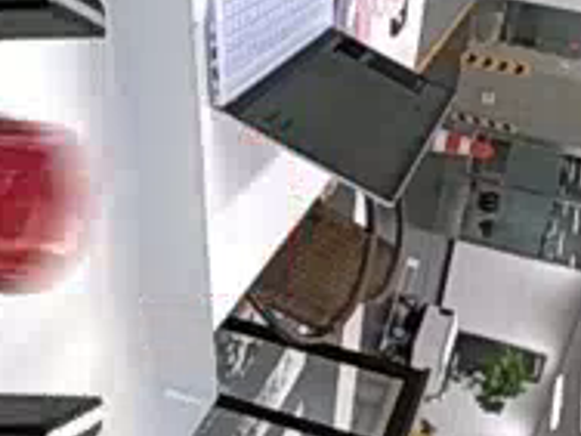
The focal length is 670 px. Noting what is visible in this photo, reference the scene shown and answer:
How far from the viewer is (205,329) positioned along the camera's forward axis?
443mm

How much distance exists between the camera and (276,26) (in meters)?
0.877

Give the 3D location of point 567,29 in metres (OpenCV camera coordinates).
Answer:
(4.217, -2.900, 9.688)

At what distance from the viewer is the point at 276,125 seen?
0.812 m

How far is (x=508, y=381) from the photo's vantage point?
1126.8 cm

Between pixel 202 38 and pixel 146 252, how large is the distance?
358 mm

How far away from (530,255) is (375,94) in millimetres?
11737

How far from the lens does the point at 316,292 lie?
1.546 meters

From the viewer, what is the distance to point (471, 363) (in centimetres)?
1174.0

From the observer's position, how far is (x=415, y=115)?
0.928m

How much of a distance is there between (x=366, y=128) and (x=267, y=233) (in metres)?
0.255

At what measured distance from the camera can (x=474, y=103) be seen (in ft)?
25.737

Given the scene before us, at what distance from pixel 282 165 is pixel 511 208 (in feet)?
38.057

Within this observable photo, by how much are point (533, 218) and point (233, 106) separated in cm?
1179.7

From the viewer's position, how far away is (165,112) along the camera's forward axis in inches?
15.13

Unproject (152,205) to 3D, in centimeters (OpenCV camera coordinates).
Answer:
(-7.9, -0.7, 41.3)

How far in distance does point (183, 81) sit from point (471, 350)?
39.681 ft

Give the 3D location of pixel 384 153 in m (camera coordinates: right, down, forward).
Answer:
(0.120, -0.082, 0.837)
